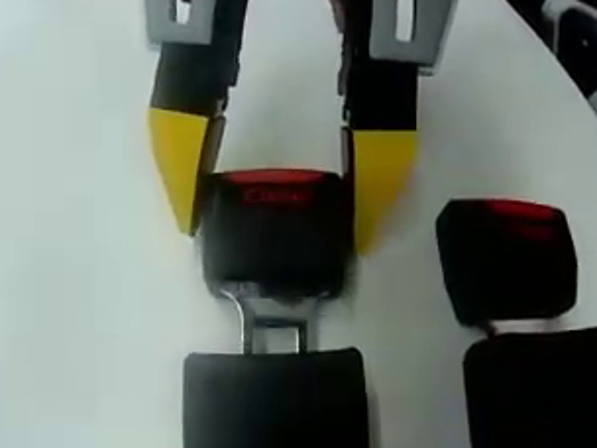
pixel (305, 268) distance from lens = 0.135 m
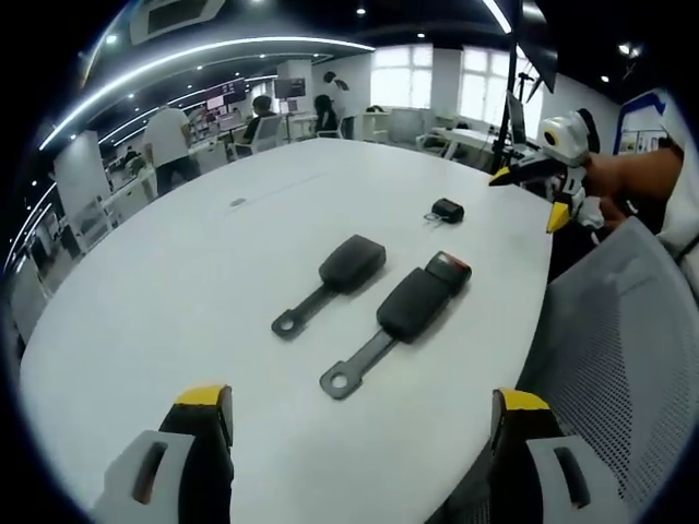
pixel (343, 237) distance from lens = 0.333 m
